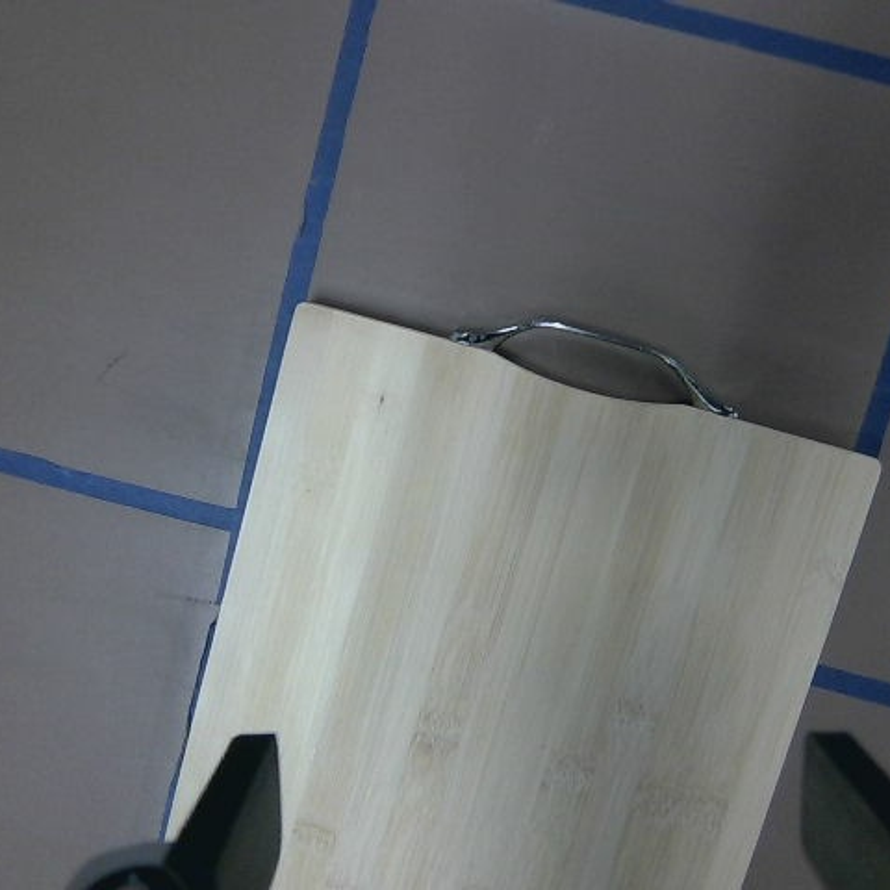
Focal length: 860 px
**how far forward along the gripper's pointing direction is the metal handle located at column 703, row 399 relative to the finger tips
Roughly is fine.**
About 8 inches along the axis.

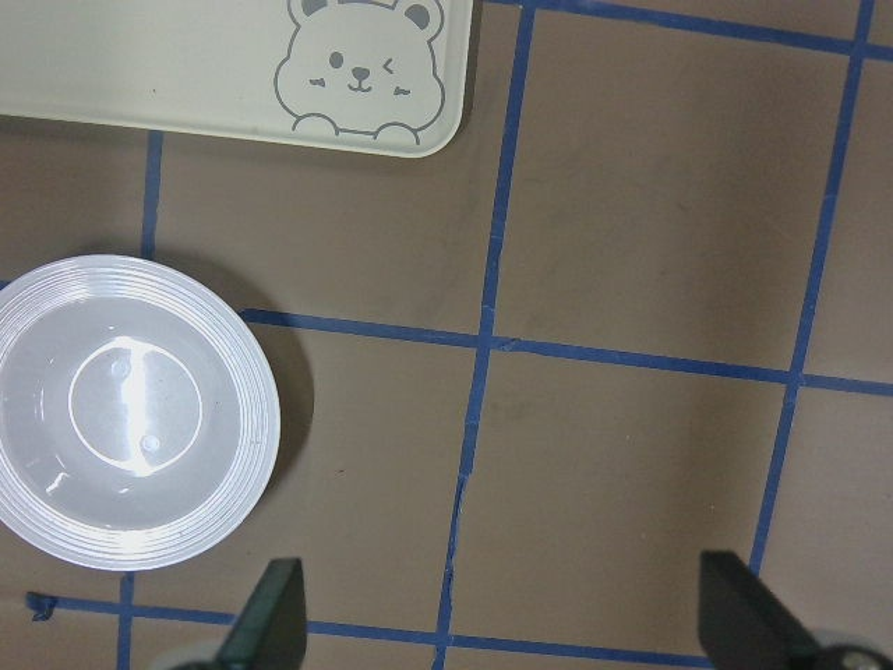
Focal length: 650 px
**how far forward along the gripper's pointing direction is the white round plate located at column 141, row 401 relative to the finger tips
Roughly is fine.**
About 12 inches along the axis.

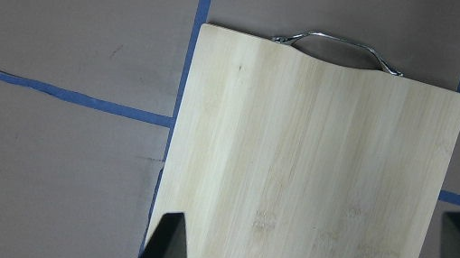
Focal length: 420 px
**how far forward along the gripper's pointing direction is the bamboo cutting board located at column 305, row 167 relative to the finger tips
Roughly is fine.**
About 8 inches along the axis.

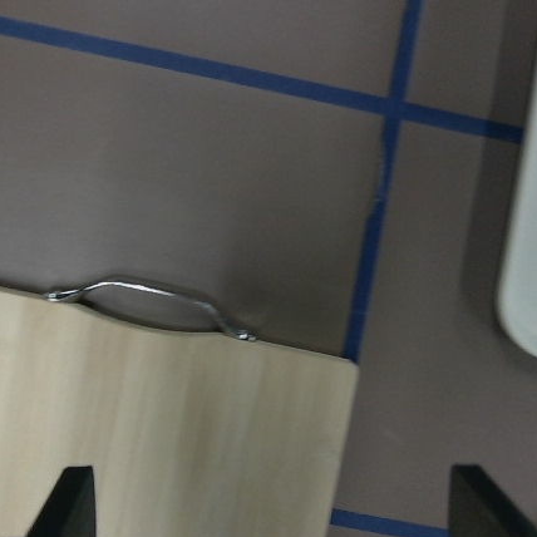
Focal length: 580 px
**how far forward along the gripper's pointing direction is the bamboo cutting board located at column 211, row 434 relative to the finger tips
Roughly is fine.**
About 6 inches along the axis.

